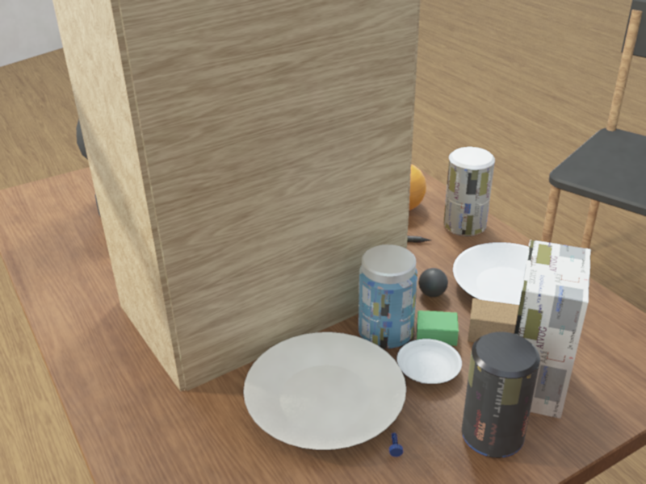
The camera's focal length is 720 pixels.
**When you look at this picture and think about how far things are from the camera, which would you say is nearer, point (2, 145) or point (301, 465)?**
Point (301, 465)

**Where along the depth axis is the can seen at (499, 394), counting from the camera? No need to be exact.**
Approx. 69 centimeters

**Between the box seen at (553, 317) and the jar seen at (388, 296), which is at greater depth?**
The jar

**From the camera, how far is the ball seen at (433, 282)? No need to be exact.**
Approx. 95 centimeters

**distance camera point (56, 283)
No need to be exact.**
Approx. 102 centimeters

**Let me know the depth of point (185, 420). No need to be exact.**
Approx. 80 centimeters

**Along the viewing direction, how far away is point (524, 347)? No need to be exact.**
Approx. 71 centimeters

